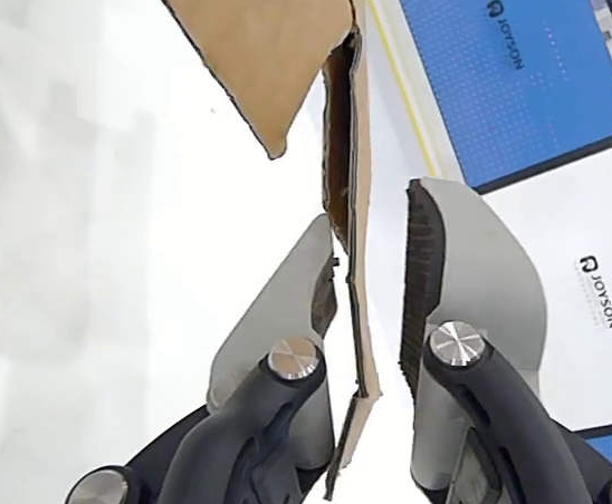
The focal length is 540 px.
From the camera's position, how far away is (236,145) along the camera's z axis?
0.406 meters

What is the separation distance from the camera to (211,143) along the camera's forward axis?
0.387m

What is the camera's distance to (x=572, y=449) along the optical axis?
7.8 cm

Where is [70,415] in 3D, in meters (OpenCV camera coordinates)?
(-0.102, 0.071, 0.262)

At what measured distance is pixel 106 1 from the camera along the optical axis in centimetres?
34.7

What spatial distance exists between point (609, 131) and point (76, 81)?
274.6 cm

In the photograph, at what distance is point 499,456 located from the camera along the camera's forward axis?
0.073 m

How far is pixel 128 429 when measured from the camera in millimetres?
280

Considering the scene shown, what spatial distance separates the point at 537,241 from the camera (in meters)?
2.786

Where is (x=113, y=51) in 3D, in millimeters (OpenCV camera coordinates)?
(-116, -120, 340)

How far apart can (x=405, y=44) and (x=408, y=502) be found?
9.653 feet

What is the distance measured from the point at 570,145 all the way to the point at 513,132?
31.6 cm

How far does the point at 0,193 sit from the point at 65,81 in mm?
78

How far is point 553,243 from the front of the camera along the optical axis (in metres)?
2.740

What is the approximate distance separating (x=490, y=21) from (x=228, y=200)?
2797 millimetres

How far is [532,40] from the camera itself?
2588 millimetres

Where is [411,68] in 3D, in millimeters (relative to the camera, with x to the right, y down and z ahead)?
(579, -1053, 2997)

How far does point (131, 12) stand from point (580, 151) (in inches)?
106.12
